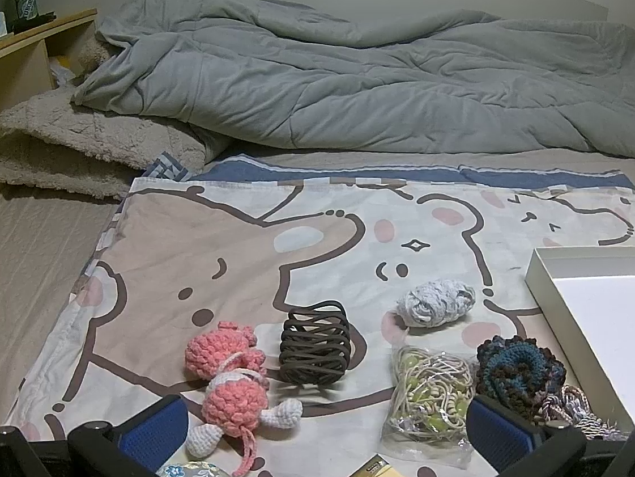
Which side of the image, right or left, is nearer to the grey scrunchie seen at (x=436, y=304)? right
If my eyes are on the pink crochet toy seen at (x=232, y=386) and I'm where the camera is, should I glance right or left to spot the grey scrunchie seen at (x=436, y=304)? right
